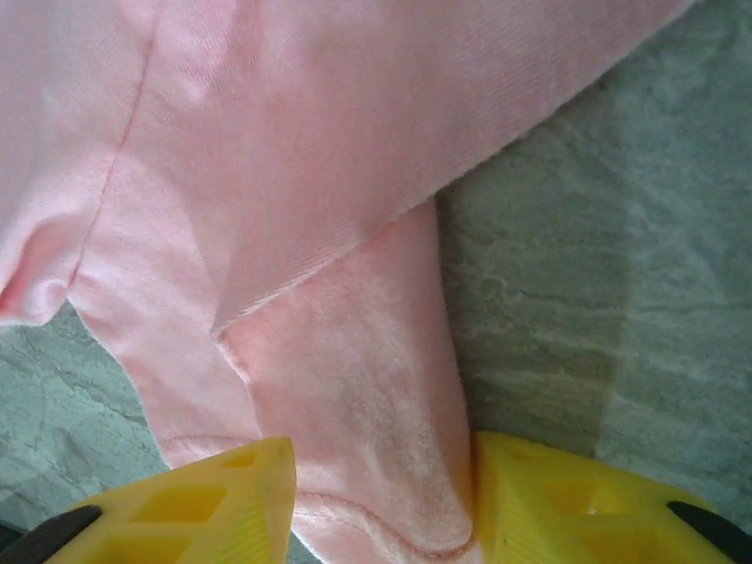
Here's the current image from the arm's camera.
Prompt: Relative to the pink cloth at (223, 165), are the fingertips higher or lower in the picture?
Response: Lower.

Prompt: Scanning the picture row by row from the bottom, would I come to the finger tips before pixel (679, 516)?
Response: No.

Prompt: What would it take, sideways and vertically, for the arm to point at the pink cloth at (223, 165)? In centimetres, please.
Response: 3.3 centimetres left and 5.3 centimetres up.

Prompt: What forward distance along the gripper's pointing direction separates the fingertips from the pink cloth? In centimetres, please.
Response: 2.8 centimetres.

